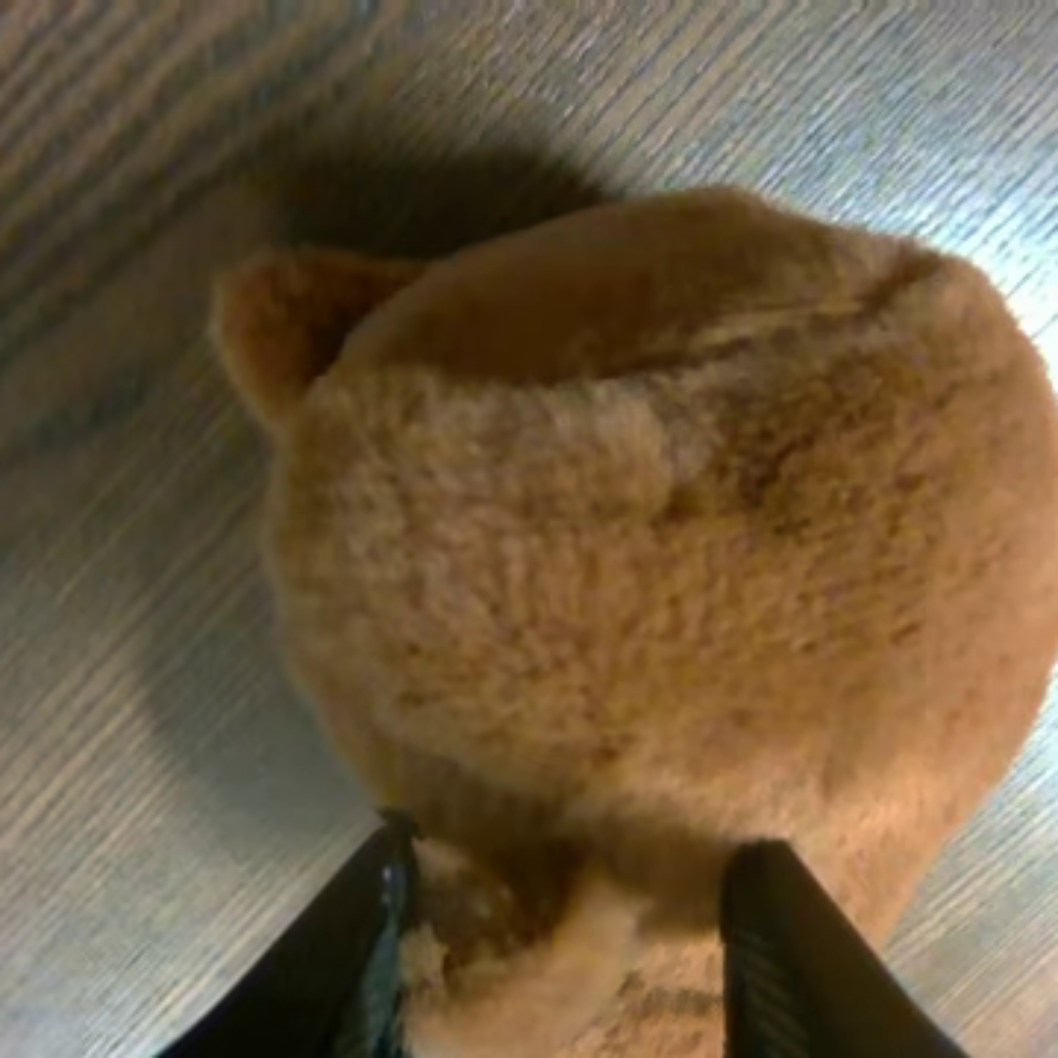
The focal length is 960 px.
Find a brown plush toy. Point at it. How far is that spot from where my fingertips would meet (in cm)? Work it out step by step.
Where the fingertips would meet: at (542, 876), depth ≈ 9.5 cm
Brown plush toy: at (674, 515), depth ≈ 8.7 cm
Ahead = object depth − fingertip depth = 8.7 − 9.5 = -0.8 cm
Right of the fingertips ≈ 1.2 cm
Down from the fingertips ≈ -3.6 cm
Straight-line distance = √(ahead² + right² + down²) = √((-0.8)² + 1.2² + (-3.6)²) = 3.9 cm
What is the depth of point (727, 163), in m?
0.135
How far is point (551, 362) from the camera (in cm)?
8.8
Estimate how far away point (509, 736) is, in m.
0.085
